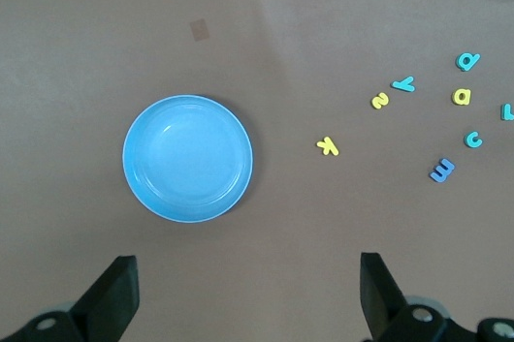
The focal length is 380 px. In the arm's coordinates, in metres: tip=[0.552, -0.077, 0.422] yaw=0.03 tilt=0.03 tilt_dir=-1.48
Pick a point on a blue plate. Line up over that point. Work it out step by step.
Blue plate: pixel (188, 148)
Where the gripper would land: (267, 126)
Offset right in the image: about -0.125 m
Offset up in the image: about -0.031 m
Image right, in the arm's axes = (cos(yaw), sin(yaw)) = (cos(0.03), sin(0.03)) = (1.000, 0.030)
Image up, in the arm's axes = (-sin(yaw), cos(yaw)) = (-0.030, 1.000)
Move = offset right * image right + offset up * image up = -0.125 * (1.000, 0.030) + (-0.031) * (-0.030, 1.000) = (-0.124, -0.035) m
Target = tip + move = (0.552, -0.077) + (-0.124, -0.035) = (0.428, -0.112) m
Length of the move = sqrt((-0.124)^2 + (-0.035)^2) = 0.129 m
Lined up before the move (within 0.02 m)? 0.129 >= 0.02, so no
